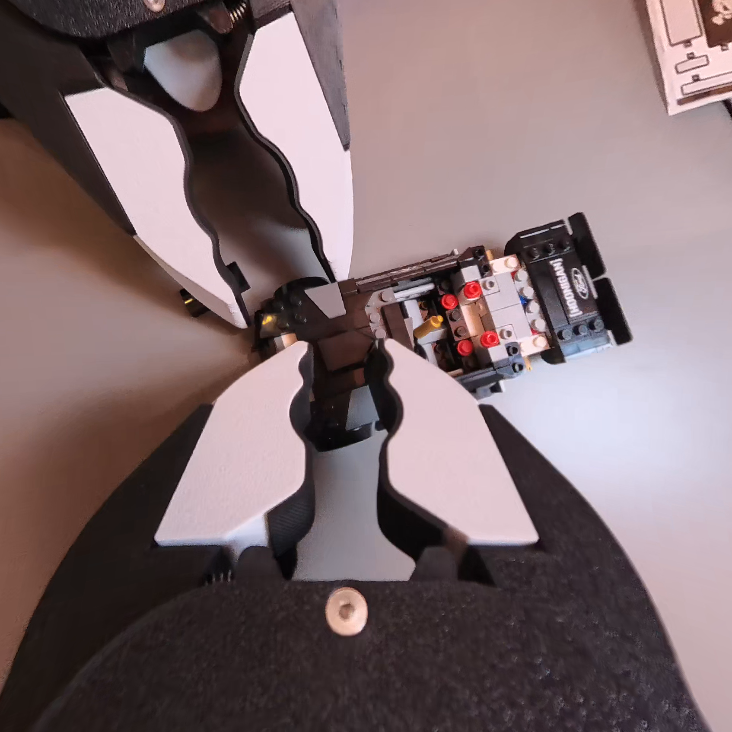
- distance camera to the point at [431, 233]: 19.3 centimetres.
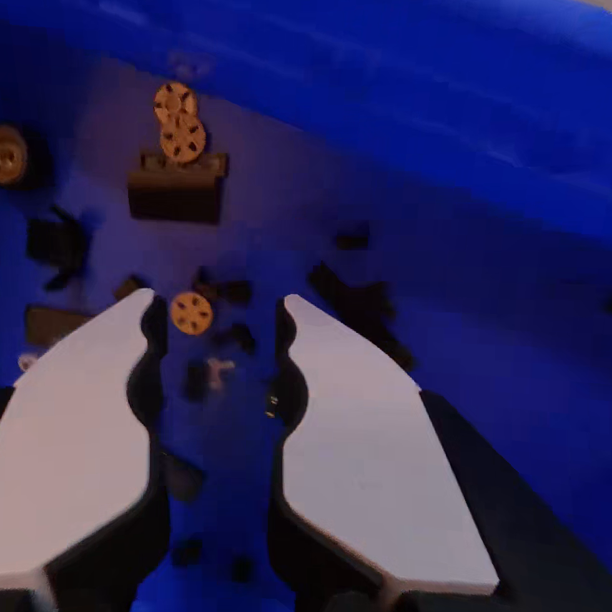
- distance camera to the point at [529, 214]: 17.3 centimetres.
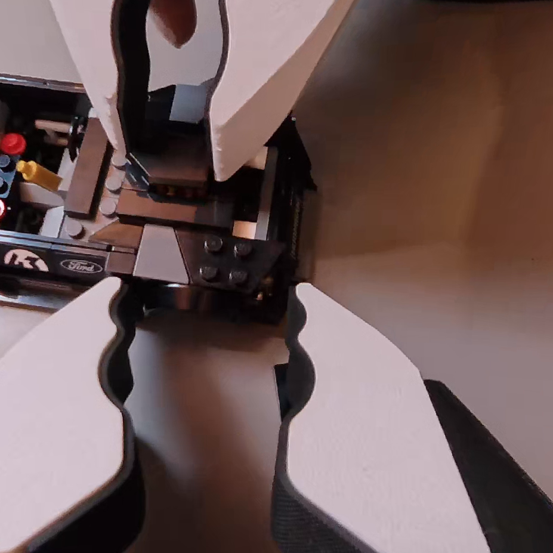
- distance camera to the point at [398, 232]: 17.1 centimetres.
